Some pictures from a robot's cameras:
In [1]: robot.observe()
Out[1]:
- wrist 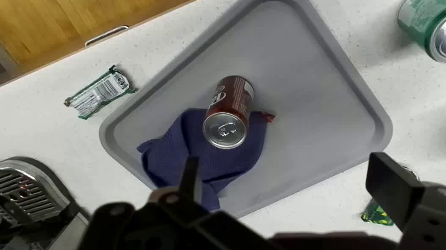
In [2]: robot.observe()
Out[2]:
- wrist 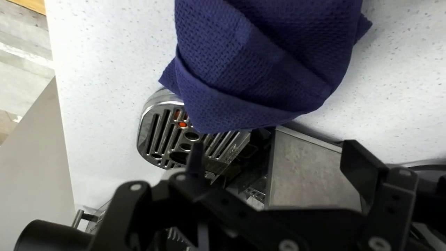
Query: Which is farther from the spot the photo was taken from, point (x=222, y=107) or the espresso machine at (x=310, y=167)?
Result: espresso machine at (x=310, y=167)
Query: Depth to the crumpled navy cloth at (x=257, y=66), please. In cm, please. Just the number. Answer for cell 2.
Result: 21.8
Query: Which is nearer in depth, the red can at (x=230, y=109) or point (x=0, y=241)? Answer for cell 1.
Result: red can at (x=230, y=109)
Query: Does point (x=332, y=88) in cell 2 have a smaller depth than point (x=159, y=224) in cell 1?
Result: no
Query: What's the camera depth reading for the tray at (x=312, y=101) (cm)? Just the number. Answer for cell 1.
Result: 45.0
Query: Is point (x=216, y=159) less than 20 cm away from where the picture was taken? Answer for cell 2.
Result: no
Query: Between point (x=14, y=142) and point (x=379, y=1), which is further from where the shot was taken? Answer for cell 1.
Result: point (x=14, y=142)
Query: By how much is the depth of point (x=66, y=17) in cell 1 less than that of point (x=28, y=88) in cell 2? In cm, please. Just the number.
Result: 34.2
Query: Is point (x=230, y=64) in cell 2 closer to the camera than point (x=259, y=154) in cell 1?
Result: yes
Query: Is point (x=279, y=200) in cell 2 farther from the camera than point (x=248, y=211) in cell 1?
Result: no
